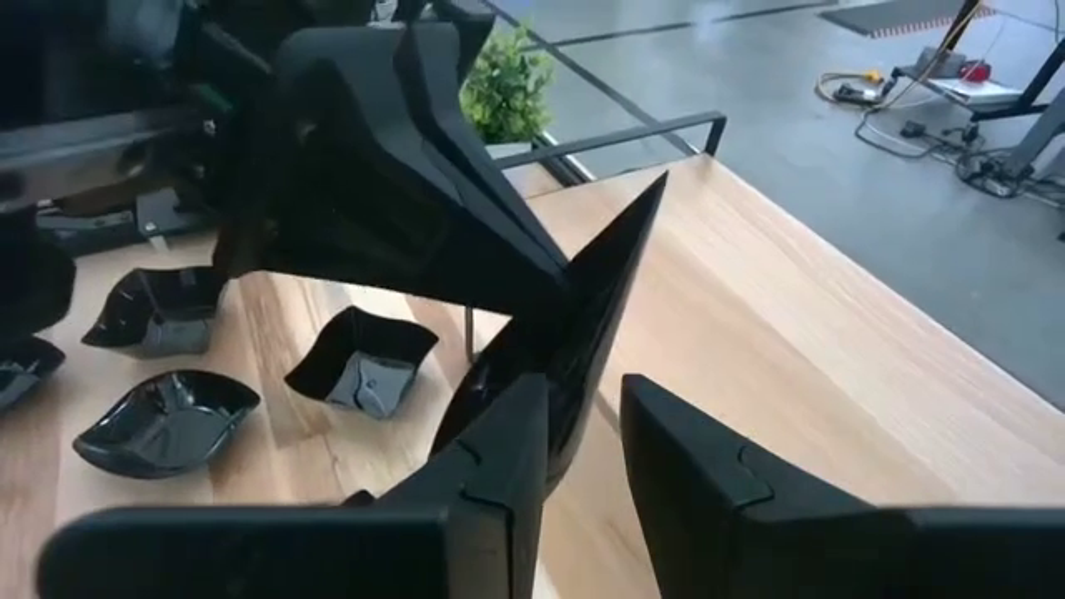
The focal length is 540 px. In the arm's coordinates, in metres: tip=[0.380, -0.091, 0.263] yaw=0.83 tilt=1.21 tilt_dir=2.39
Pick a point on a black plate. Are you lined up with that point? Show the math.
Black plate: pixel (603, 292)
Where the gripper would land, going straight down: (585, 394)
Error right in the image ≈ 0.004 m
Error up in the image ≈ 0.018 m
Image right, in the arm's axes = (cos(yaw), sin(yaw)) = (cos(0.83), sin(0.83)) = (0.675, 0.738)
Image up, in the arm's axes = (-sin(yaw), cos(yaw)) = (-0.738, 0.675)
Move = error right × image right + error up × image up = 0.004 × (0.675, 0.738) + 0.018 × (-0.738, 0.675) = (-0.011, 0.015) m
New position = tip + move = (0.380, -0.091) + (-0.011, 0.015) = (0.369, -0.076) m
Length of the move = √((-0.011)² + 0.015²) = 0.019 m
Lined up (within 0.02 m)? 0.019 < 0.02, so yes
